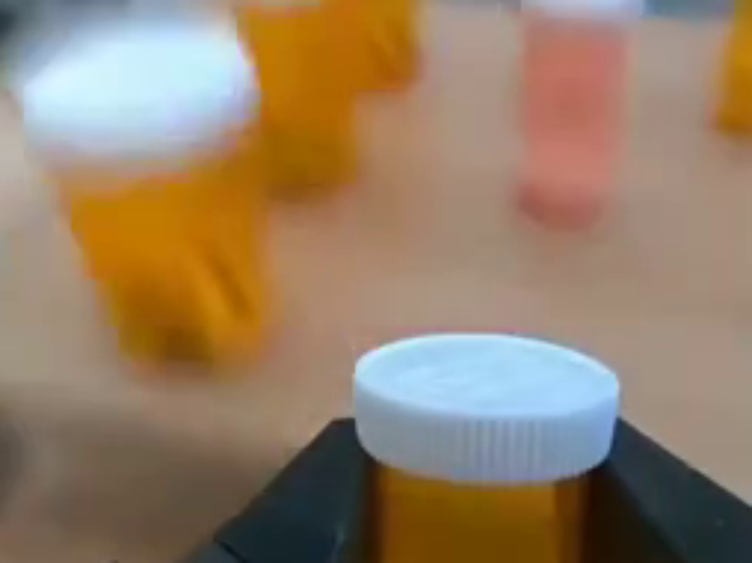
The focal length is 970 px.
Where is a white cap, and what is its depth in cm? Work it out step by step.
Pixel: (484, 407)
Opposite edges: (353, 408), (617, 408)
Size in the image = 617 - 353 = 264 px
Actual size ~ 2.6 cm
Distance from the camera = focal length * actual size / size in the image = 970 * 2.6 / 264 = 9.6 cm
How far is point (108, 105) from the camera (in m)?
0.172
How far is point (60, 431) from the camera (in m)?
0.216
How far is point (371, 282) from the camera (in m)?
0.235
